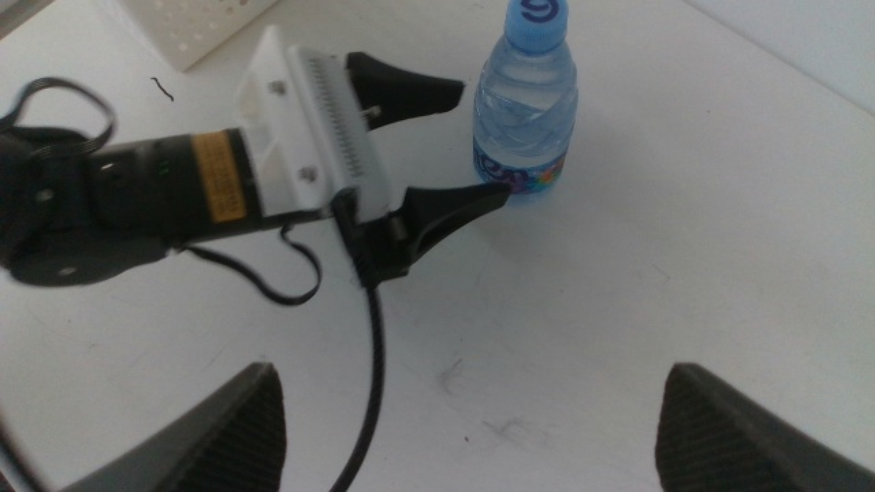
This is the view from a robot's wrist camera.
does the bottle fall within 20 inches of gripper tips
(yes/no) Yes.
